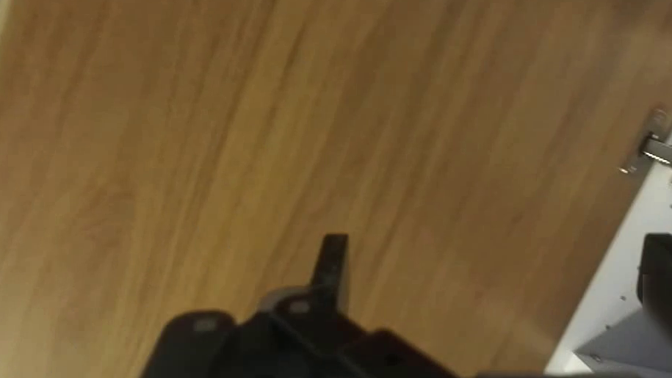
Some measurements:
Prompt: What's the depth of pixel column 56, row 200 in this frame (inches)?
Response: About 9.4 in.

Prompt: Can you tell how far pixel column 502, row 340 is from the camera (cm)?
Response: About 41.2 cm.

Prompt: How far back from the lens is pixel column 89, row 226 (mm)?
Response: About 247 mm.

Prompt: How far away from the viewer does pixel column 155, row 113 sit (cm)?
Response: About 24.1 cm.

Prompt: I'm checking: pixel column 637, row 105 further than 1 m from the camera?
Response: No.

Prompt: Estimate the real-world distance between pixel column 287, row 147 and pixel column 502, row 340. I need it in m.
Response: About 0.249 m.

